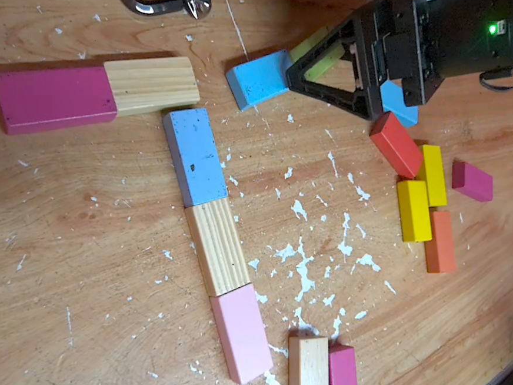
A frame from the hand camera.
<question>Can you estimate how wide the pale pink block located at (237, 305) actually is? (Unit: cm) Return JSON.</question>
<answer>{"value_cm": 3.2}</answer>
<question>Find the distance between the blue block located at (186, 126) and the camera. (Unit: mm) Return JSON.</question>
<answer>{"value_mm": 267}</answer>
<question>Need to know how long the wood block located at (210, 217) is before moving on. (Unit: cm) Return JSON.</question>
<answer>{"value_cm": 5.9}</answer>
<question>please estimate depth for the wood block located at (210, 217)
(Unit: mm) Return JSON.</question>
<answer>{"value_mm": 271}</answer>
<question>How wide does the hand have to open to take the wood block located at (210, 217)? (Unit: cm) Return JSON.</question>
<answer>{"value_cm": 3.0}</answer>
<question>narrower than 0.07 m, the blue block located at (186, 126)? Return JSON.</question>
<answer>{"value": true}</answer>
